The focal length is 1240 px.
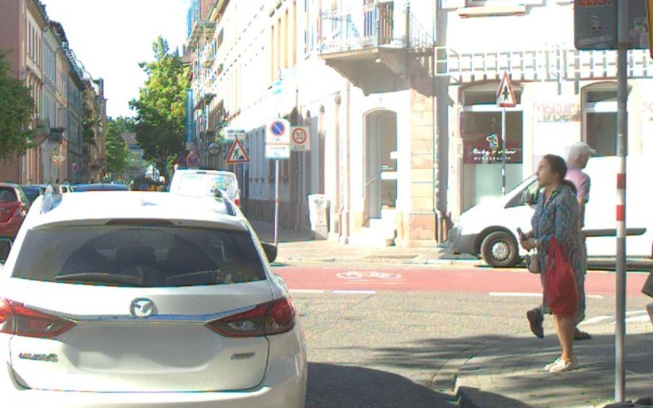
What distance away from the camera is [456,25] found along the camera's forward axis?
27960mm

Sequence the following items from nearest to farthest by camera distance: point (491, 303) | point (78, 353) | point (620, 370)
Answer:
point (78, 353) < point (620, 370) < point (491, 303)

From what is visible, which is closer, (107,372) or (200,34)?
(107,372)

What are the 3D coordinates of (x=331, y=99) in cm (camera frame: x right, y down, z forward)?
(13, -264, 3286)

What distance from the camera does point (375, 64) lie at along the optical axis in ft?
95.2

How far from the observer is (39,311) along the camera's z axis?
5.77 m

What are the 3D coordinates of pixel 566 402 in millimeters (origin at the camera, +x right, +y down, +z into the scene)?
(1551, 1232, 8321)

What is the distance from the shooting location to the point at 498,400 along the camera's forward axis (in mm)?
8638

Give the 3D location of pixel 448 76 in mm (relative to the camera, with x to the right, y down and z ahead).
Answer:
(2713, -2724, 28044)

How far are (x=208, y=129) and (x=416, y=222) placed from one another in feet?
147

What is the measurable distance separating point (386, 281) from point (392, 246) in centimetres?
962

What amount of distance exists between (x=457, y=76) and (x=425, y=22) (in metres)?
1.36

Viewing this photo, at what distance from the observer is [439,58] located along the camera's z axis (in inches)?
1101

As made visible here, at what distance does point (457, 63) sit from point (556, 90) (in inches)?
87.3

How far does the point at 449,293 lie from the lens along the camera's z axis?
16.8 m

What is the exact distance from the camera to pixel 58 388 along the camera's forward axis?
5.73 meters

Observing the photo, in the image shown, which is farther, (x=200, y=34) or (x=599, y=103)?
(x=200, y=34)

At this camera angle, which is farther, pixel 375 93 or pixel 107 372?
pixel 375 93

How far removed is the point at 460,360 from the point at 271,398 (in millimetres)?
5211

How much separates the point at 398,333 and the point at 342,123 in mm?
19819

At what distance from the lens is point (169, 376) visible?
5.78 m

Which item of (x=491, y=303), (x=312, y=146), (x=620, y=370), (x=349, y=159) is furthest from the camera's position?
(x=312, y=146)

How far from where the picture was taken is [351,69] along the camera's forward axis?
2928 centimetres
